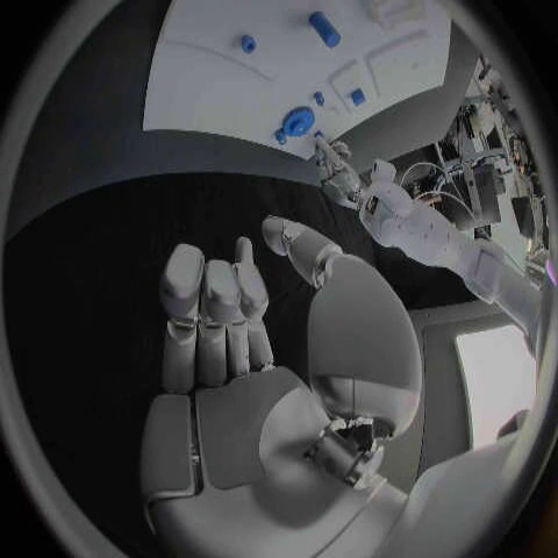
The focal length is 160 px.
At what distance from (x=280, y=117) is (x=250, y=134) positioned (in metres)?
0.059

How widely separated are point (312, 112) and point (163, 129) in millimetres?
240

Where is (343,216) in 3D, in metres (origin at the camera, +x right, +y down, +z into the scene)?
(0.796, -0.569, 1.666)

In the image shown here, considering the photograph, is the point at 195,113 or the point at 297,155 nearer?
the point at 195,113

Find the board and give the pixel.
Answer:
(209, 70)

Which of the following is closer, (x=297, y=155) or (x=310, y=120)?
(x=310, y=120)

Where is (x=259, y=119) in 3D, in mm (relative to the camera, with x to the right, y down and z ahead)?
(-24, -211, 210)

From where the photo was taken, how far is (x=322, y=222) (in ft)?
4.368

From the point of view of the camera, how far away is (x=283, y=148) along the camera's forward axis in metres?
0.313

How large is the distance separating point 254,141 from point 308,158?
19.9 cm

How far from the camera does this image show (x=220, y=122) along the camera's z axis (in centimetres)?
18.7

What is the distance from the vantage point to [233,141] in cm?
24.2

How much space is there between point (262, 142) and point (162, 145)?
0.610 feet

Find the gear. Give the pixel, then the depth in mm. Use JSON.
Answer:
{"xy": [299, 120], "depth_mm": 219}

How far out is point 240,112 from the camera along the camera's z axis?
0.183 m

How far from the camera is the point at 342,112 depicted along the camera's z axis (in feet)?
0.750

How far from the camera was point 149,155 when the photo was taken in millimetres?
171

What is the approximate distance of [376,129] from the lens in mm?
300
